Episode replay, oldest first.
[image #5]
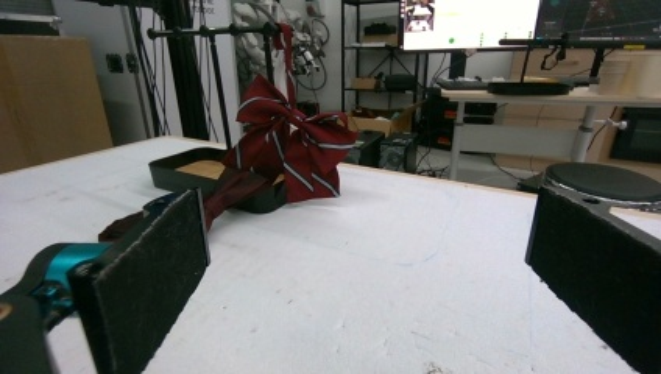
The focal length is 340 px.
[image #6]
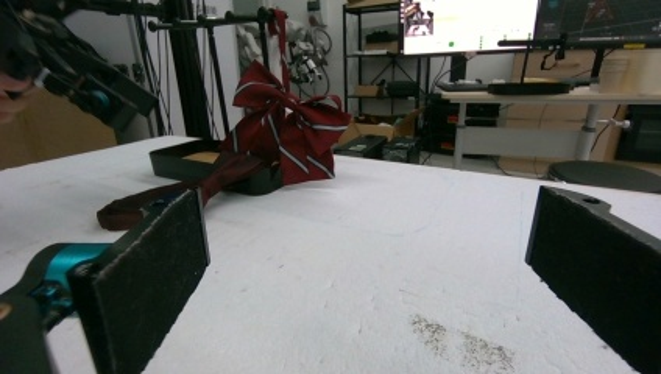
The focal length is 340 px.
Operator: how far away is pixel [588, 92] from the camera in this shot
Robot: Around 1.24 m
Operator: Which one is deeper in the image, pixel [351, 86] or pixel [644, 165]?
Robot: Pixel [351, 86]
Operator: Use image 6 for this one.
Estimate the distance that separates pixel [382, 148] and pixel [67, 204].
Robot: Around 1.62 m
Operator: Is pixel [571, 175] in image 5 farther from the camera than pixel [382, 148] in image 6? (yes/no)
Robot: No
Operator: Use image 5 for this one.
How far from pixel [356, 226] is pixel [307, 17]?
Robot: Around 3.32 m
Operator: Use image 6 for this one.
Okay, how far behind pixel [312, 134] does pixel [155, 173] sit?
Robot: Around 0.08 m
